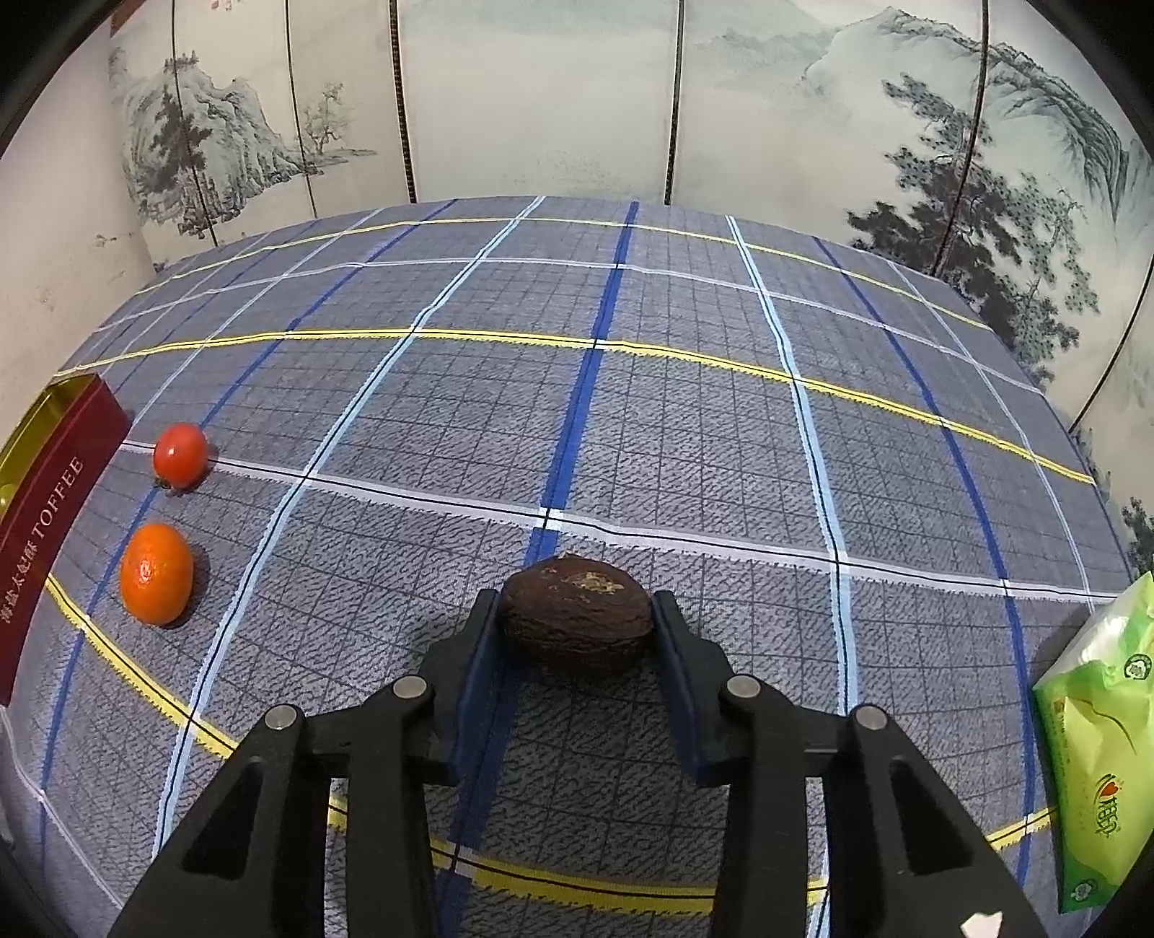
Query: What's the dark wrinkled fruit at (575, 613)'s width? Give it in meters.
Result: About 0.039 m across.
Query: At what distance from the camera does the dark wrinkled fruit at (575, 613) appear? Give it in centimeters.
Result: About 10.5 cm from the camera.
